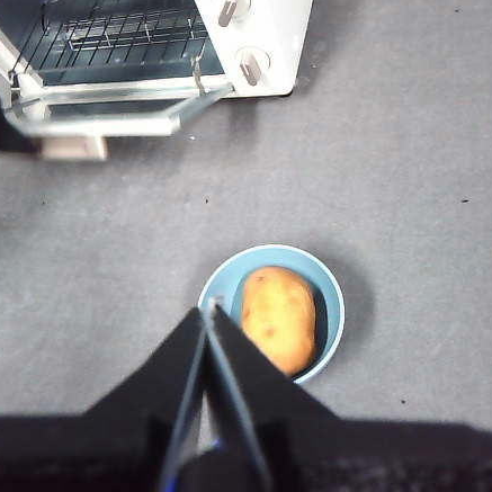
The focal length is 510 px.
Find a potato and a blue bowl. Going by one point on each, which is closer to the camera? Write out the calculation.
Potato: at (277, 305), depth ≈ 40.2 cm
Blue bowl: at (225, 284), depth ≈ 45.5 cm
Compare the depths: 40.2 < 45.5
Closer: potato
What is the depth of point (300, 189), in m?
0.52
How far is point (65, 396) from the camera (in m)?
0.49
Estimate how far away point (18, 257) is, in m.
0.59
